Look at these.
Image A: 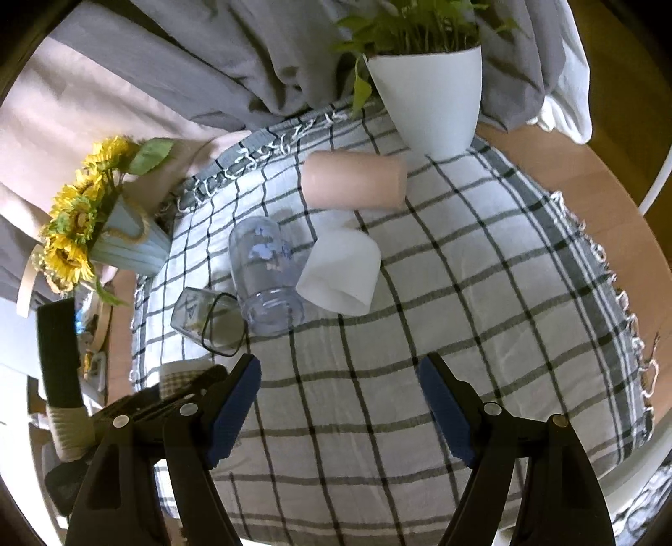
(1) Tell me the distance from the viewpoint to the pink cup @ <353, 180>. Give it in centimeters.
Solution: 25.2cm
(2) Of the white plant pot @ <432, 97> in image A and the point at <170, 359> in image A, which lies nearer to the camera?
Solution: The white plant pot @ <432, 97> in image A
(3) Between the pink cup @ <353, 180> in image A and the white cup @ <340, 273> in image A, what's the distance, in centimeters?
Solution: 11.2cm
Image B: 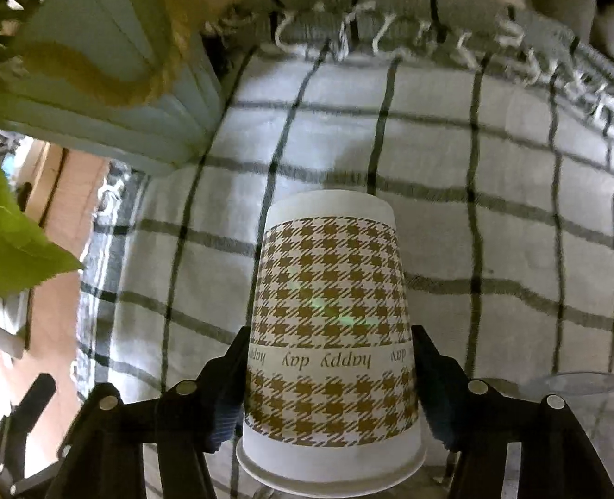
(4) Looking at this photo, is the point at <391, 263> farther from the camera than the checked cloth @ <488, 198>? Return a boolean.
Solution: False
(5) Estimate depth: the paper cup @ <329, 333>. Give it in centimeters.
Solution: 7.6cm
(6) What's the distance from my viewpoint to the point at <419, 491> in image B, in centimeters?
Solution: 10.5cm
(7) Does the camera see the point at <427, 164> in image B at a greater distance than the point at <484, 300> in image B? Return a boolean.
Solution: True
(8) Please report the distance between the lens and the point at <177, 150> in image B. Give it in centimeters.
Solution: 17.9cm
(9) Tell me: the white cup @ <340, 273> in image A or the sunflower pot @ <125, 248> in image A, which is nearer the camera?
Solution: The white cup
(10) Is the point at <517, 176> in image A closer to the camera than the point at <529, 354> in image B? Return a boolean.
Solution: False
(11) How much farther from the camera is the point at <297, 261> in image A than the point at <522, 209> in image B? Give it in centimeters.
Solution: 17.5cm
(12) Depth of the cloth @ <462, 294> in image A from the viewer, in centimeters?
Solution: 22.2cm
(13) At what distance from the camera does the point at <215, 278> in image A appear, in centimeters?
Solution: 34.8cm
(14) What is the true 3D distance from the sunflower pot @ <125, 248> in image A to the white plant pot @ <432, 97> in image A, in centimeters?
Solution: 50.6cm
